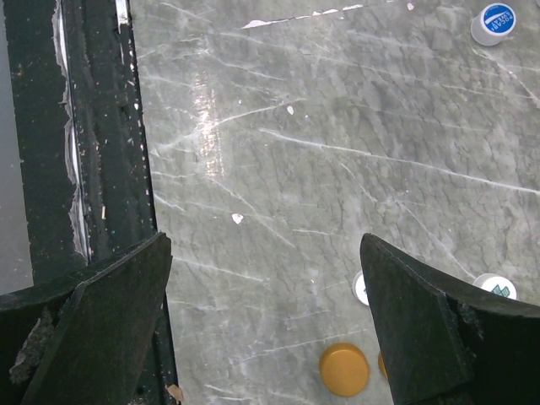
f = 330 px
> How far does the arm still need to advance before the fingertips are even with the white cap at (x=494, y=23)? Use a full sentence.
Projected onto the approach axis, the distance from the fingertips to the white cap at (x=494, y=23) comes to 8.3 in.
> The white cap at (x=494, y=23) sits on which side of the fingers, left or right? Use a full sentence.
In this image, the white cap at (x=494, y=23) sits on the gripper's right.
